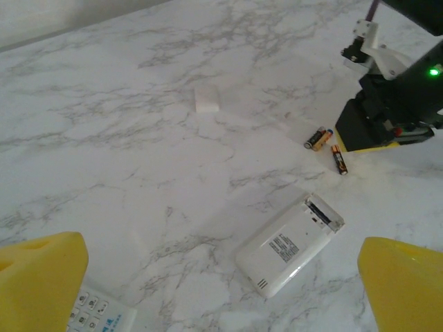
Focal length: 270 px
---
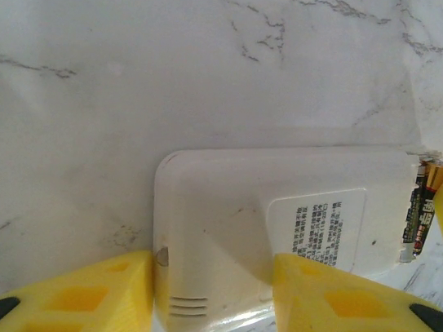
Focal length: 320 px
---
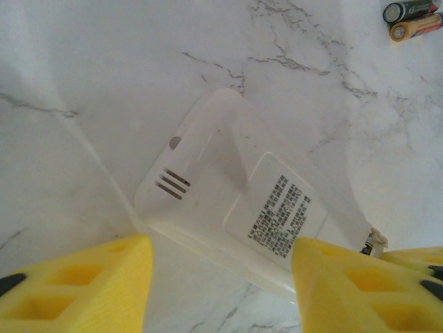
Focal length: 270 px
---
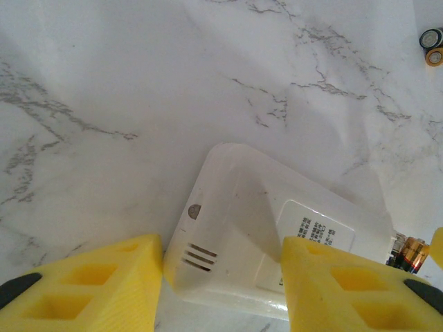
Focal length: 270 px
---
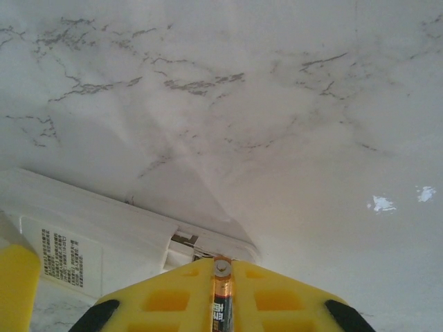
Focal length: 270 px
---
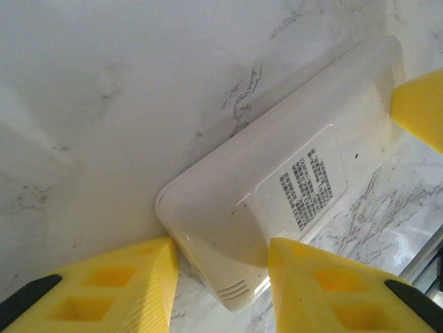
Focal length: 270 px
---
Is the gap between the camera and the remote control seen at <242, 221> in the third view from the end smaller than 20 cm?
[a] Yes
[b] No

[a] Yes

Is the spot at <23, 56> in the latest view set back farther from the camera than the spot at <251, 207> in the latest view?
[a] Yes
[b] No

[b] No

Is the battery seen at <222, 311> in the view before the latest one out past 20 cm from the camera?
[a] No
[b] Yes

[a] No

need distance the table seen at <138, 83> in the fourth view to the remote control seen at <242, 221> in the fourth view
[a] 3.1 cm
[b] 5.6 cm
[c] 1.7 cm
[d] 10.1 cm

[b] 5.6 cm

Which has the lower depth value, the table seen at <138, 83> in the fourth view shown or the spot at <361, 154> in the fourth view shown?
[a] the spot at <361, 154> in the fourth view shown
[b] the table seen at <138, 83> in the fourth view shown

[b] the table seen at <138, 83> in the fourth view shown

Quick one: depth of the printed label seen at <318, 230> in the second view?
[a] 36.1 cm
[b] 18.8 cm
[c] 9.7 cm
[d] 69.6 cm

[c] 9.7 cm

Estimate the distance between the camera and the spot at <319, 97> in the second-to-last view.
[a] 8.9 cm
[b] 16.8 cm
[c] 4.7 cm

[a] 8.9 cm

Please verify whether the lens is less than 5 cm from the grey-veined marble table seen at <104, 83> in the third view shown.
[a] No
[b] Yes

[a] No

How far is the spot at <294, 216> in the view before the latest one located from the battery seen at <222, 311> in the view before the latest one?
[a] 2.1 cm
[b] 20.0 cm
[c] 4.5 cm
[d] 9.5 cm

[c] 4.5 cm

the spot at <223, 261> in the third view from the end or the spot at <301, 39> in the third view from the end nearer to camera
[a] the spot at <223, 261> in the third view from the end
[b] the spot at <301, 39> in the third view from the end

[a] the spot at <223, 261> in the third view from the end

